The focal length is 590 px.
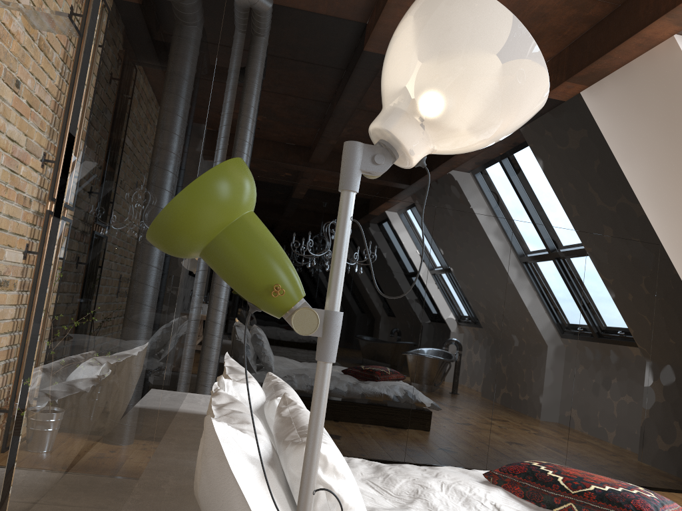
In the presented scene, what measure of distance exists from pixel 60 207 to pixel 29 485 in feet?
1.14

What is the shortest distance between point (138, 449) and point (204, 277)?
1.64 m

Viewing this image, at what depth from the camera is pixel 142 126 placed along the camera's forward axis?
3.48 ft

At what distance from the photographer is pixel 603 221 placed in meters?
4.90

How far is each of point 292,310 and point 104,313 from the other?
360 mm

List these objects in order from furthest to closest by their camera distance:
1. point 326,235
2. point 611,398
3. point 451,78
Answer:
point 611,398 → point 326,235 → point 451,78

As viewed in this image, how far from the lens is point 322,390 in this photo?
850mm

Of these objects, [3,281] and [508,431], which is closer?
[3,281]

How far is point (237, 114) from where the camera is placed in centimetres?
447

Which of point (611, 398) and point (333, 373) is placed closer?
point (333, 373)

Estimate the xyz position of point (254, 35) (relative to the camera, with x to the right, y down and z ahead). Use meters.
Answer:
(-0.63, -1.60, 4.29)

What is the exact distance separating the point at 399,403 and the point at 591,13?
10.3ft

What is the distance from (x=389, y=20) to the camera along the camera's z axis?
13.6ft

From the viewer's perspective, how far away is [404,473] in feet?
8.38

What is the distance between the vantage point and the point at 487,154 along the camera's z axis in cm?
478

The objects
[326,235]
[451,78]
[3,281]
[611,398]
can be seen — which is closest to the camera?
[451,78]

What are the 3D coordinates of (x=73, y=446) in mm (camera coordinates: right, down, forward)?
(-416, 297, 918)

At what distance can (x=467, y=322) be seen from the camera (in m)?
4.65

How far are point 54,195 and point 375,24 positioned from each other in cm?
247

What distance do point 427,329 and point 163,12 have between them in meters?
3.78

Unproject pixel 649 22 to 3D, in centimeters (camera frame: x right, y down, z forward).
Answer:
(189, -142, 361)

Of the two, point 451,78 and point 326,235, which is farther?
point 326,235

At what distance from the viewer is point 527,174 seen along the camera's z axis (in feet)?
15.8
